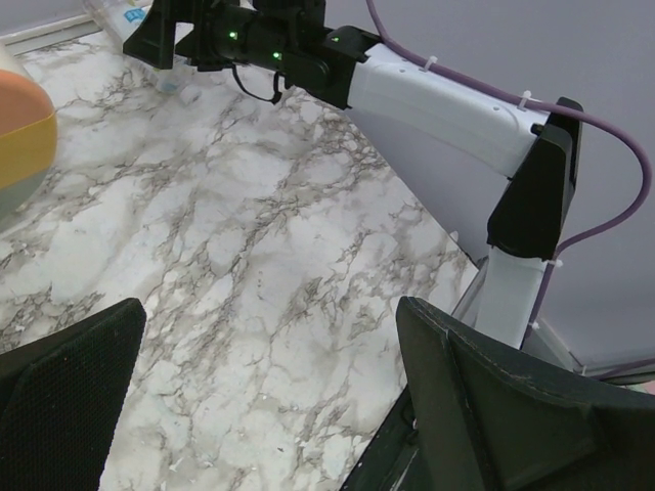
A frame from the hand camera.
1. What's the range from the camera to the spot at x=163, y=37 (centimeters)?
48
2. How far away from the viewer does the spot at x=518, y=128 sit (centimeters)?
40
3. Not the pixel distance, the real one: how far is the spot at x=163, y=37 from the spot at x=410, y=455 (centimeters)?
63
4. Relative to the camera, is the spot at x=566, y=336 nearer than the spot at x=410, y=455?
nope
